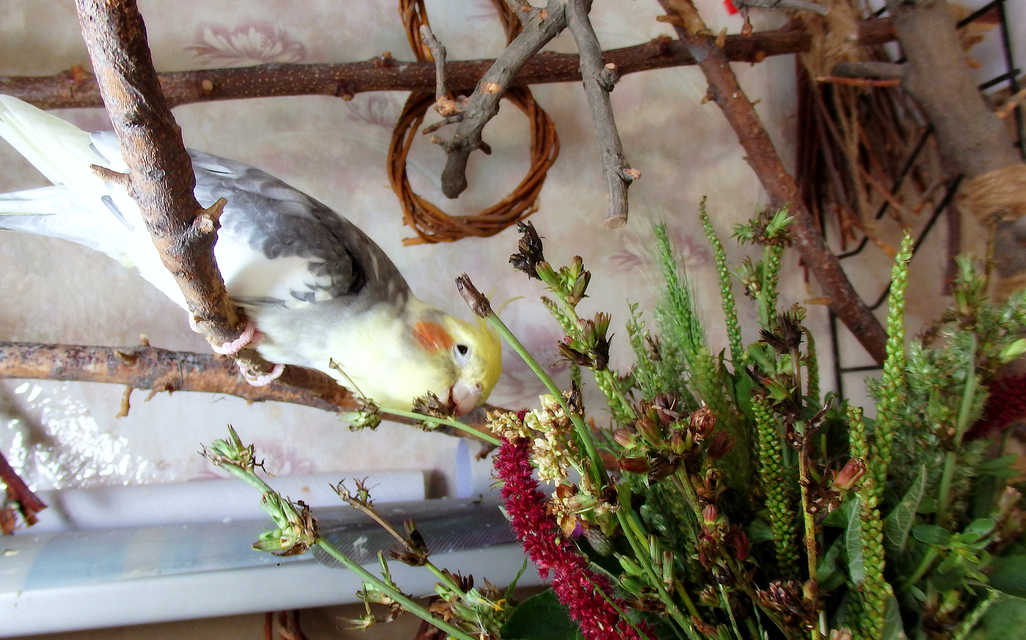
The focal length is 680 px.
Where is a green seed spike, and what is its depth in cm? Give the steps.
Location: (892, 369)
Endpoints: (878, 494), (905, 232)
Size in the image = √((905 − 878)² + (494 − 232)²) = 263 px
True size ≈ 9.5 cm
Distance = focal length × true size ÷ size in the image = 680 × 9.5 ÷ 263 = 24.6 cm
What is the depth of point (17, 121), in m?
0.356
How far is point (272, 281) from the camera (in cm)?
33.7
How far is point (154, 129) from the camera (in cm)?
22.5
